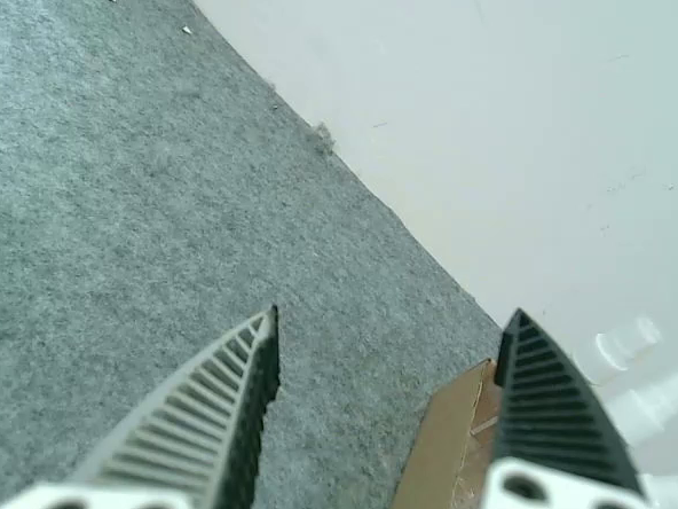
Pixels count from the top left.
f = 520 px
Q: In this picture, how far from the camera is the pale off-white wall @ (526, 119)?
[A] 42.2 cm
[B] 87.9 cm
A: A
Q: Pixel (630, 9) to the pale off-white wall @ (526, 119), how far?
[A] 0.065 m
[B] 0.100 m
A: B
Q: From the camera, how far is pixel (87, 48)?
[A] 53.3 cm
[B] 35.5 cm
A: B
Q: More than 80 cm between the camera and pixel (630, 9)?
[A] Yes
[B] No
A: B
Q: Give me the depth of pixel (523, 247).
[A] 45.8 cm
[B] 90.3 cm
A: A
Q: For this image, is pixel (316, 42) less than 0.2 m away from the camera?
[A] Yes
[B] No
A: B
